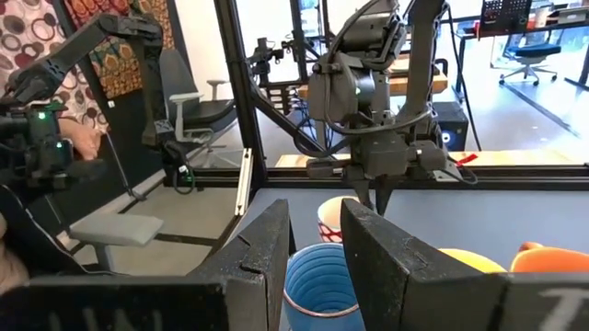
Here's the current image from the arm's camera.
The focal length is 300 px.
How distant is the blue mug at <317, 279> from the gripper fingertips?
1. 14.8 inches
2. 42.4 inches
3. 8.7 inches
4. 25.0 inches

3. 8.7 inches

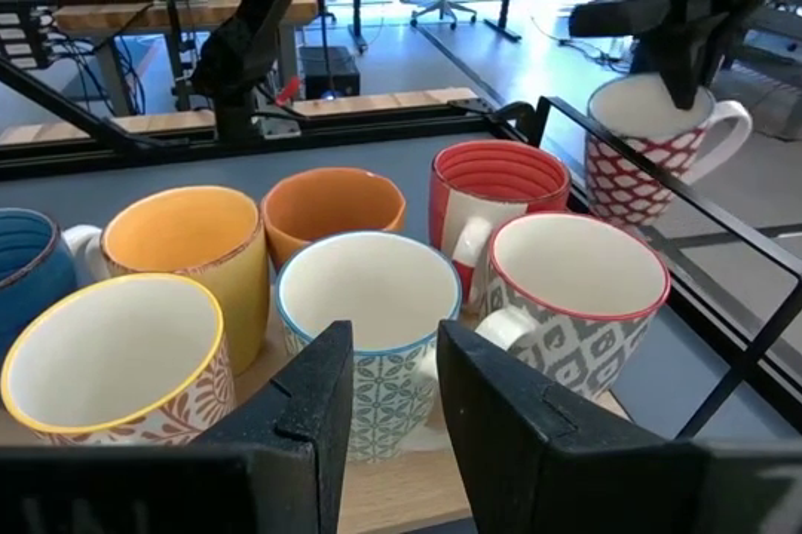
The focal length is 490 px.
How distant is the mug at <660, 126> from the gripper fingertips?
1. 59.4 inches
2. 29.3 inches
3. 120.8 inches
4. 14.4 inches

4. 14.4 inches

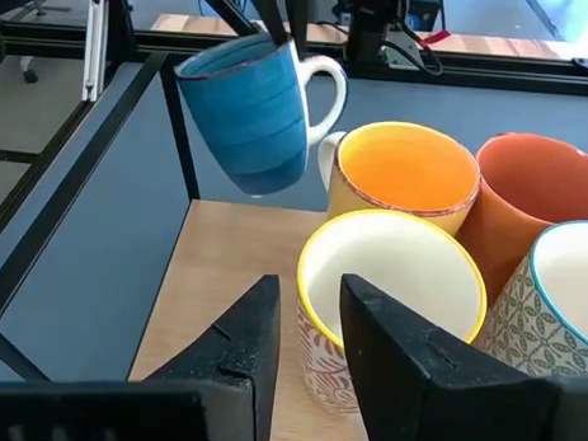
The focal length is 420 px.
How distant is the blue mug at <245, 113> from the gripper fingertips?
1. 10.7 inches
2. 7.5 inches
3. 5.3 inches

2. 7.5 inches

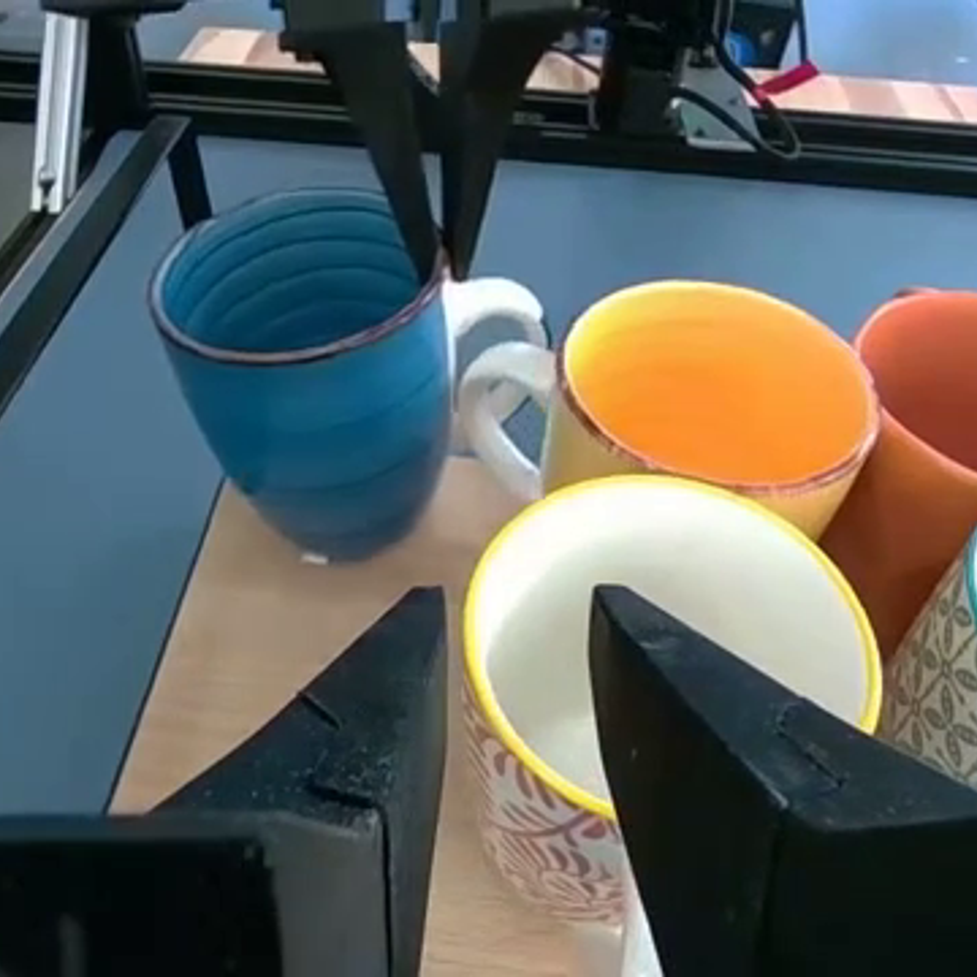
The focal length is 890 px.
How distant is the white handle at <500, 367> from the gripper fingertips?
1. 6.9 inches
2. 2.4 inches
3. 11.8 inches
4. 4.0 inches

1. 6.9 inches

